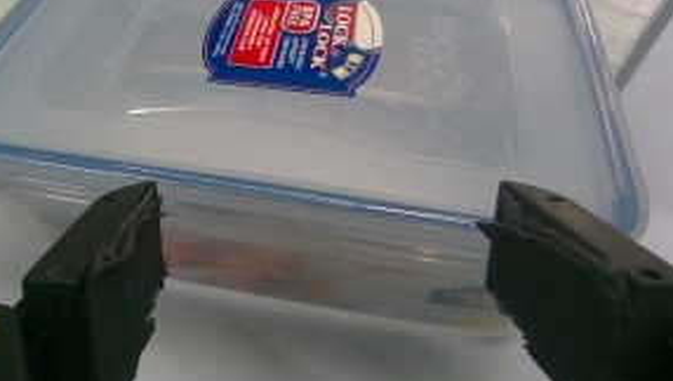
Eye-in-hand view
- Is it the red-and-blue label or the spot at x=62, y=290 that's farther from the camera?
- The red-and-blue label
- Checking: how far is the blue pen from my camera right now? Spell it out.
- Not visible
